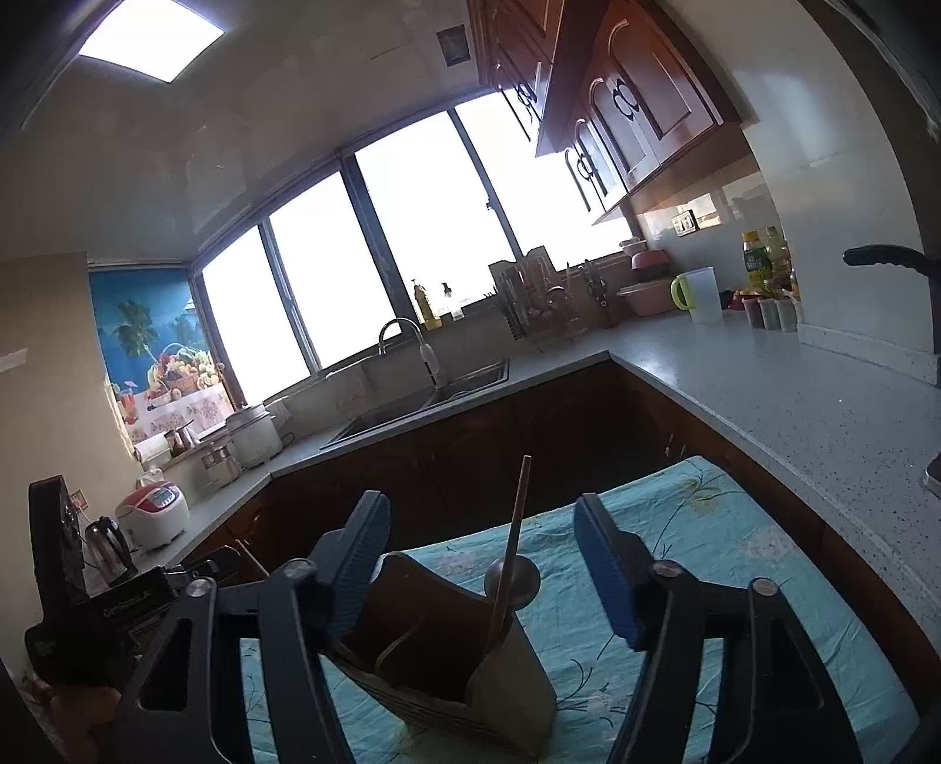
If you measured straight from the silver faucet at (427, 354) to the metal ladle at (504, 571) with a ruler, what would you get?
143.3 centimetres
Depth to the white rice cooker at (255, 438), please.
160.9 centimetres
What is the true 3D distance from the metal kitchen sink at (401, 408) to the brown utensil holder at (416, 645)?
141.1 centimetres
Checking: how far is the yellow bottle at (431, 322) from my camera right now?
167.0 centimetres
